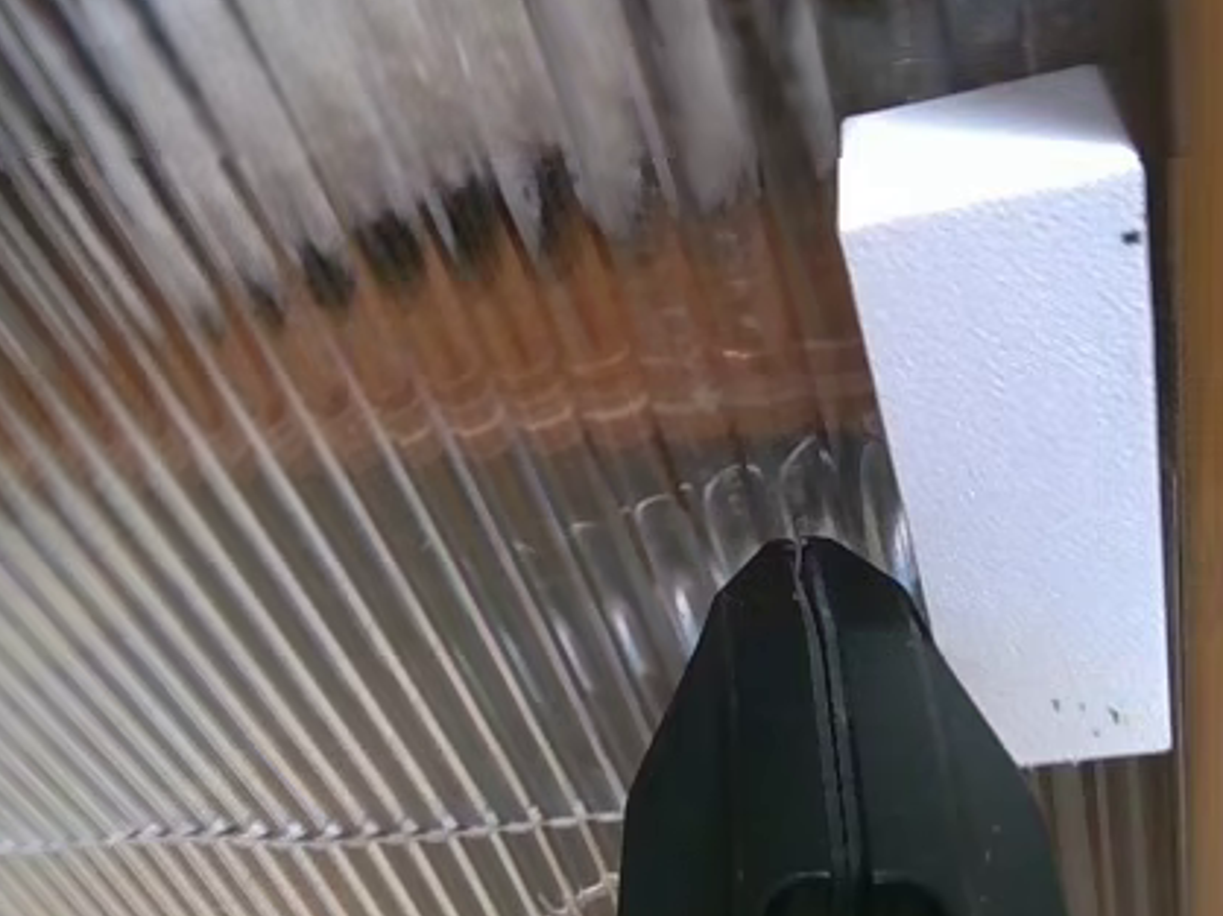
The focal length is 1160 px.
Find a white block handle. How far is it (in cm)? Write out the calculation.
Position in the image: (1016, 399)
Endpoints: (885, 434), (1156, 407)
Span in the image = sqrt((1156 - 885)^2 + (434 - 407)^2) = 272 px
True span ≈ 1.9 cm
Distance from the camera = focal length * true span / span in the image = 1160 * 1.9 / 272 = 8.1 cm
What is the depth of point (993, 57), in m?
0.083
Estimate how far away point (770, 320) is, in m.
0.099
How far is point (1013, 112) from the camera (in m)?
0.077
